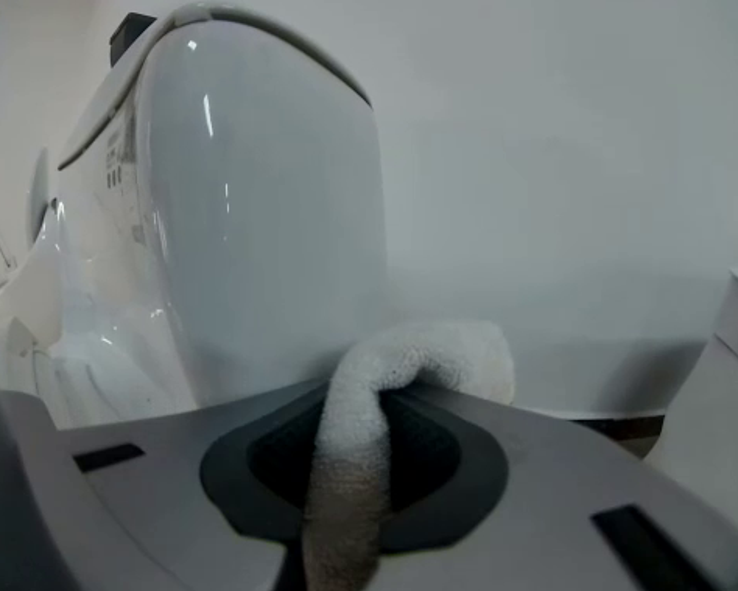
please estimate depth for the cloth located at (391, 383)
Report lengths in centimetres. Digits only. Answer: 9.6
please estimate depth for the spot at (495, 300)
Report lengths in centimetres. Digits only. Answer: 37.6
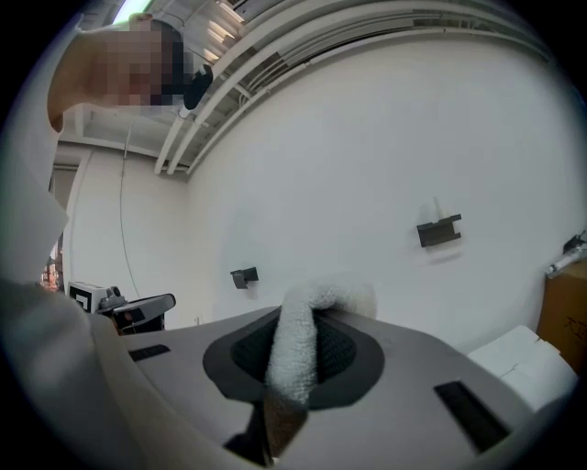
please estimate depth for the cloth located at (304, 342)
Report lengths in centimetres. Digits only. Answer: 7.9
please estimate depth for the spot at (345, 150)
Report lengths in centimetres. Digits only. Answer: 69.1
